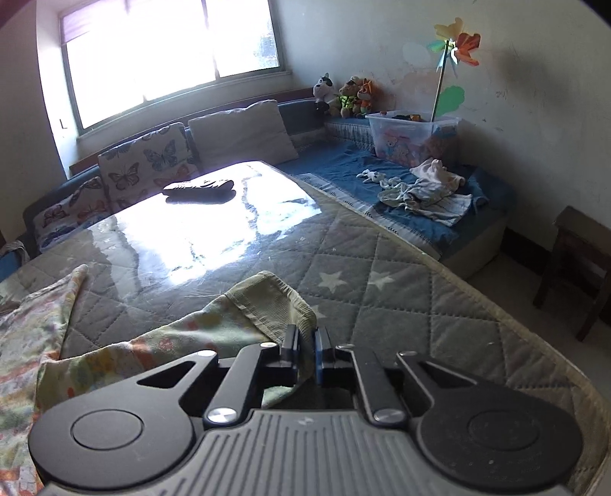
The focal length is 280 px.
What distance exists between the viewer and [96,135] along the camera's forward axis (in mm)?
1749

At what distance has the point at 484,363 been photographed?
0.464 ft

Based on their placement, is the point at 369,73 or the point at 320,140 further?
the point at 320,140

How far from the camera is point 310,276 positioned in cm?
23.6

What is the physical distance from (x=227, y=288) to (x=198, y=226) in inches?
6.13

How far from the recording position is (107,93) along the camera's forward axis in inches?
67.98

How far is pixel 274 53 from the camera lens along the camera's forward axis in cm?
225.2

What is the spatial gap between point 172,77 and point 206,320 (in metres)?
2.759

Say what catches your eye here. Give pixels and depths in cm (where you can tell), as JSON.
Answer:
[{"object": "wooden stool", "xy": [587, 225]}, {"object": "plastic bin", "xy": [408, 133], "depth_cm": 114.3}]

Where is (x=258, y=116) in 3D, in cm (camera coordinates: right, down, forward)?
(-30.8, -95.8, 162.9)

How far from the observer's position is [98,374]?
0.147m

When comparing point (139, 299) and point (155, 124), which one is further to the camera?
point (155, 124)

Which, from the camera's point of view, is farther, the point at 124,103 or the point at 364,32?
the point at 124,103

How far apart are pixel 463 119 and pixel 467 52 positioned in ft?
1.250

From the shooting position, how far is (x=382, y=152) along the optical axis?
1.366 meters

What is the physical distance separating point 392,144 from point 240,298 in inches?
52.41

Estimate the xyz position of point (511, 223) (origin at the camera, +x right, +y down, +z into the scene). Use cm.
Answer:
(98.0, -20.0, 108.7)

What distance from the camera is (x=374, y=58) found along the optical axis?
139.0 centimetres
